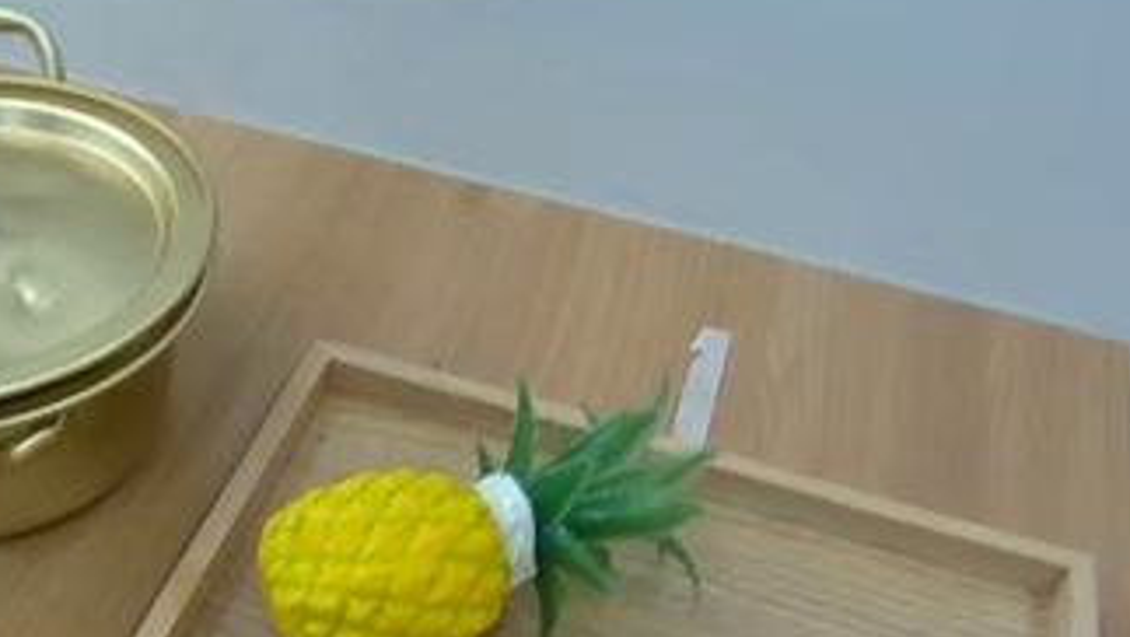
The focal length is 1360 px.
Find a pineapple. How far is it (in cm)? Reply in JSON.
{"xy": [390, 568], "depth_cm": 34.8}
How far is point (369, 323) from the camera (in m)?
0.512
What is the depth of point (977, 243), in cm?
52.7
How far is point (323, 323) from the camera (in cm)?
51.0
